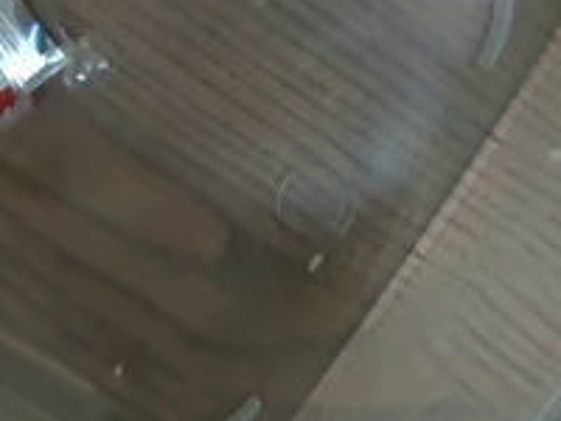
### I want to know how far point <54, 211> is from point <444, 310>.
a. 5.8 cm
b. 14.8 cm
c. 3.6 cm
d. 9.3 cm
d

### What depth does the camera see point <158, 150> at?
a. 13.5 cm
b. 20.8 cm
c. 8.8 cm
b

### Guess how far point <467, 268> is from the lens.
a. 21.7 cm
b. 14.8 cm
a

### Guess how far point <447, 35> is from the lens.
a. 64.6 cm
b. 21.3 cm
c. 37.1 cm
b

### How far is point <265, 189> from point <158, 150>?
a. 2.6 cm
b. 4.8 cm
a

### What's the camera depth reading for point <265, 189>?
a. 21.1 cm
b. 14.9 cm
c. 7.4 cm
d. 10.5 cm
a

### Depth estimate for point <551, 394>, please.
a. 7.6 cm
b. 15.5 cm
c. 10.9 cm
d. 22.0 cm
d

